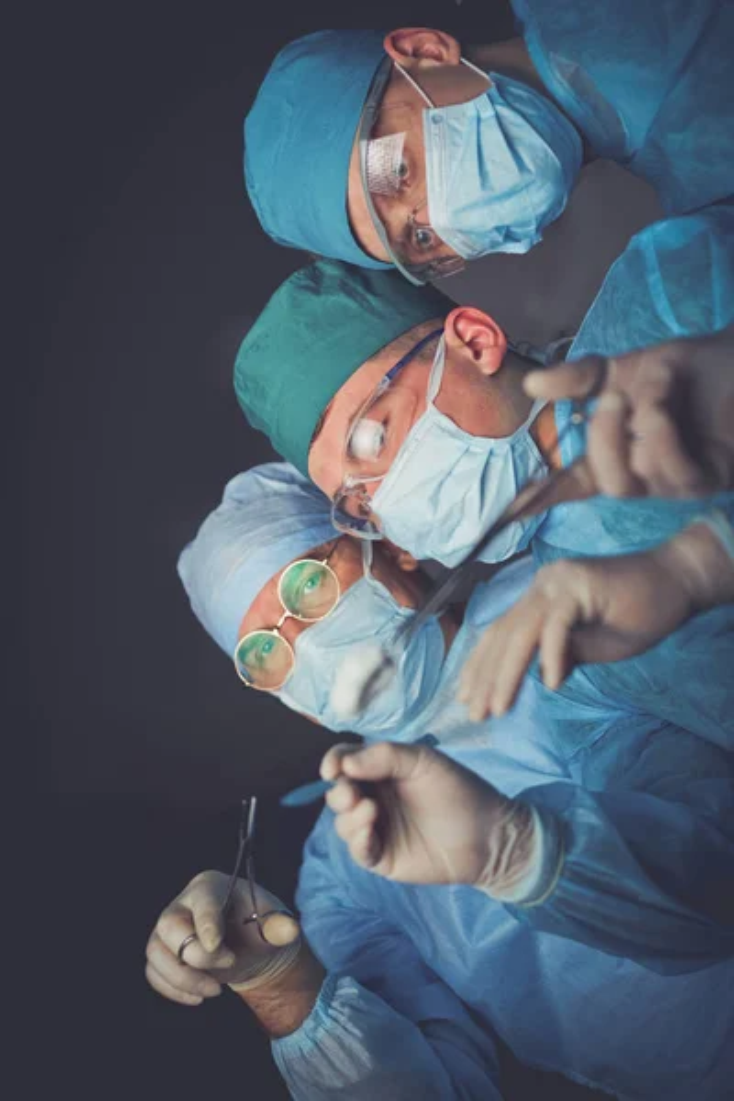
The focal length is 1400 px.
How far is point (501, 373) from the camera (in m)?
1.190
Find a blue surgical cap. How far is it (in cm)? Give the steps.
Position in the image: (311, 140)
Edge pixels: (298, 246), (323, 32)
Apparent size = √((323 − 298)² + (246 − 32)²) = 215 px
Physical size ≈ 18.7 cm
Distance from the camera = focal length × physical size / apparent size = 1400 × 18.7 / 215 = 121.8 cm
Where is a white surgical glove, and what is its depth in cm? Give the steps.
Position in the image: (435, 822)
Edge pixels: (322, 771), (556, 876)
Apparent size = √((556 − 322)² + (876 − 771)²) = 256 px
Physical size ≈ 16.5 cm
Distance from the camera = focal length × physical size / apparent size = 1400 × 16.5 / 256 = 90.2 cm
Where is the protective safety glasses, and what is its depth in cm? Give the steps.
Position in the image: (391, 186)
Edge pixels: (378, 68), (424, 281)
Apparent size = √((424 − 378)² + (281 − 68)²) = 218 px
Physical size ≈ 18.2 cm
Distance from the camera = focal length × physical size / apparent size = 1400 × 18.2 / 218 = 116.9 cm
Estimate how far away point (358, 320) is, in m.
1.254
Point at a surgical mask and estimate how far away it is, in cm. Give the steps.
Position in the image: (455, 485)
Edge pixels: (417, 556), (536, 402)
Apparent size = √((536 − 417)² + (556 − 402)²) = 195 px
Physical size ≈ 16.7 cm
Distance from the camera = focal length × physical size / apparent size = 1400 × 16.7 / 195 = 119.9 cm
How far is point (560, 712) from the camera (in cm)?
121.1
